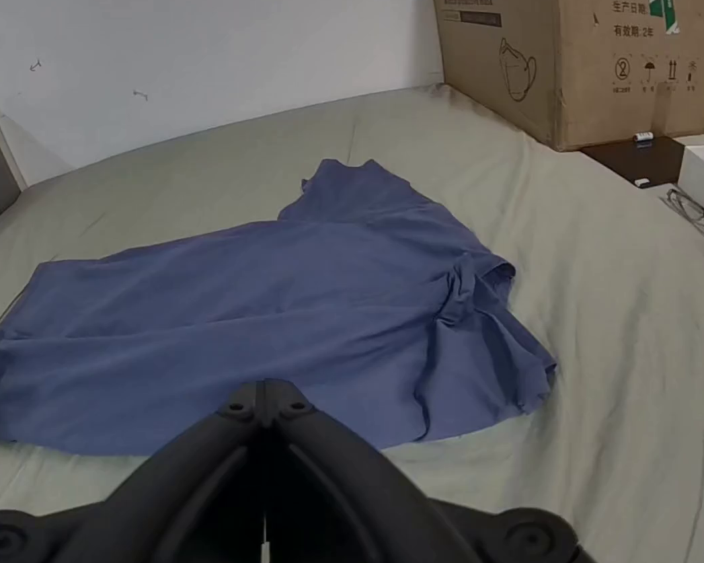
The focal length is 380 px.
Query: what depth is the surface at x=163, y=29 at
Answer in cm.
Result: 82 centimeters.
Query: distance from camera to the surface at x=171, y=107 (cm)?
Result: 97 centimeters.
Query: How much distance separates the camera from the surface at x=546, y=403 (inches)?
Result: 11 inches.
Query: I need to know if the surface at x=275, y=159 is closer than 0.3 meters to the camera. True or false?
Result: False.
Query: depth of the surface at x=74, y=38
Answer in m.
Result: 0.76 meters.
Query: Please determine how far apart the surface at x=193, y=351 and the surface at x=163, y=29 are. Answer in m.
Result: 0.99 meters.
